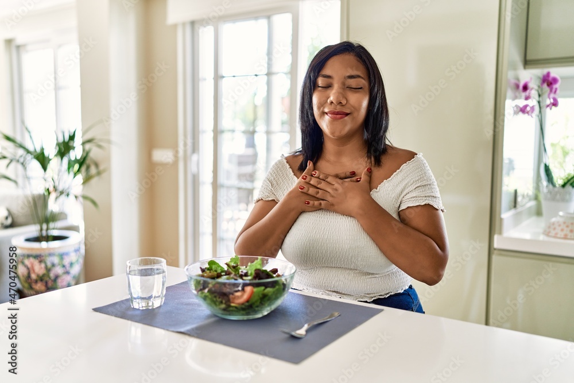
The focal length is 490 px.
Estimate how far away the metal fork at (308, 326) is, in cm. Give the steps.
Endpoints: (282, 332), (340, 313)
True size ≈ 11.8 cm
Size in pixels = √((340 - 282)² + (332 - 313)²) = 61 px
Distance = focal length · true size / size in pixels = 490 · 11.8 / 61 = 94.8 cm
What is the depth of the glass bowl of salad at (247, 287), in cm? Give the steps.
Endpoints: (185, 272), (295, 272)
True size ≈ 22.3 cm
Size in pixels = 295 - 185 = 110 px
Distance = focal length · true size / size in pixels = 490 · 22.3 / 110 = 99.3 cm
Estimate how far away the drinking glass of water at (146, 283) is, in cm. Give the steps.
Endpoints: (146, 256), (146, 308)
True size ≈ 11.6 cm
Size in pixels = 308 - 256 = 52 px
Distance = focal length · true size / size in pixels = 490 · 11.6 / 52 = 109.3 cm
